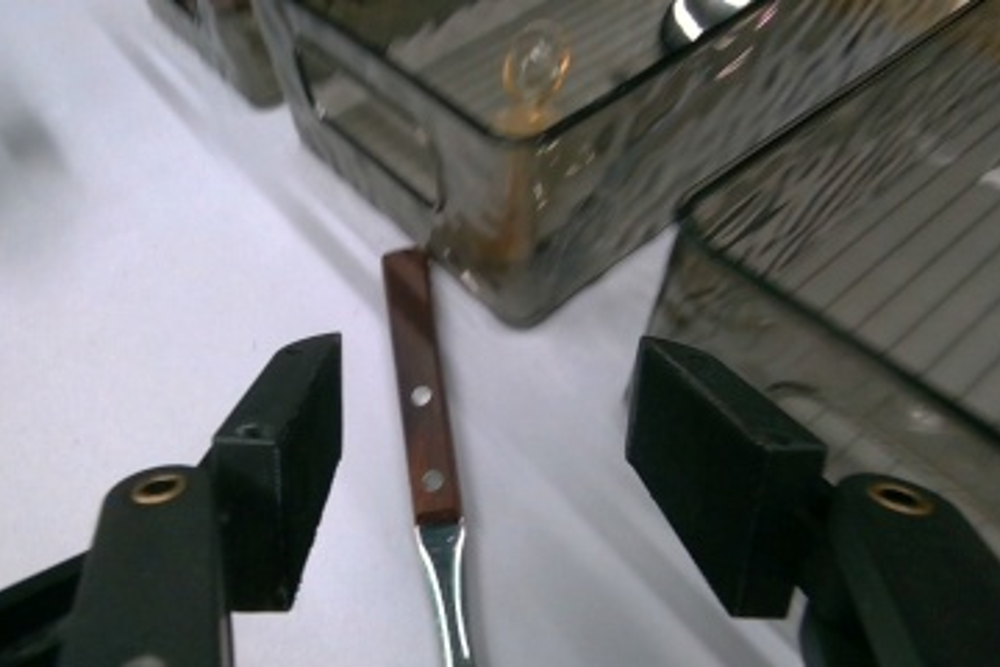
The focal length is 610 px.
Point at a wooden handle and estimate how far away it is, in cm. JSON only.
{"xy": [434, 479], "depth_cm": 16.4}
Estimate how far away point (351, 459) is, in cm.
17.9
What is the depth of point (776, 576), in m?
0.071
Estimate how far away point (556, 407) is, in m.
0.181
